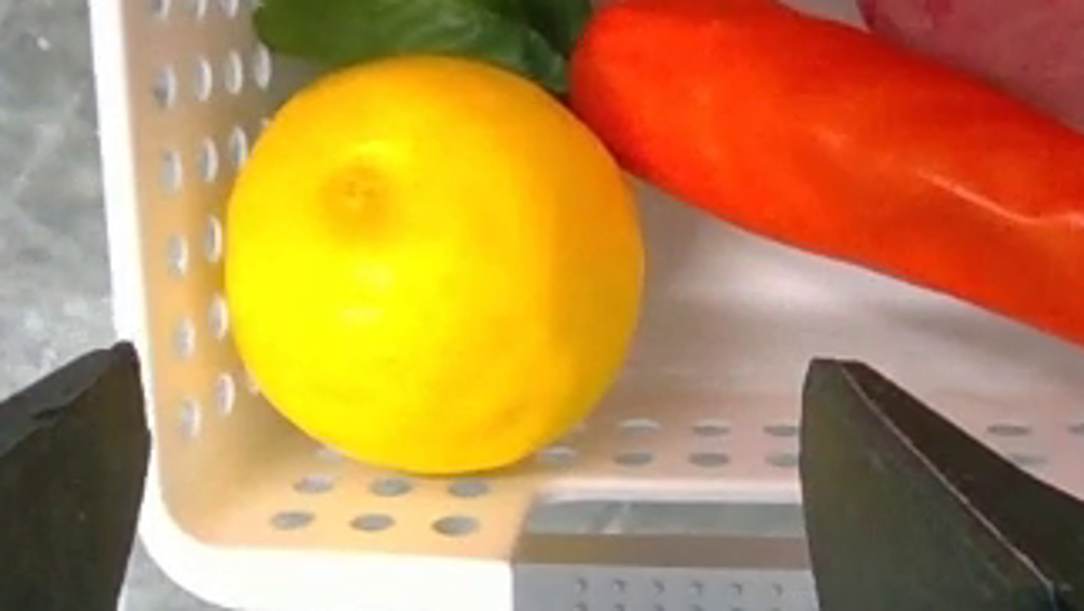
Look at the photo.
Question: Work out how far the basket near (528, 558) is from the camera's viewpoint. [cm] A rough figure will do.
Answer: 24

Question: gripper aperture needed for the lemon near (427, 199) (cm)? A rough figure will do.
Answer: 7

Question: I'm wondering how far the lemon near (427, 199) is from the basket near (528, 558). [cm] A rough figure will do.
Answer: 6

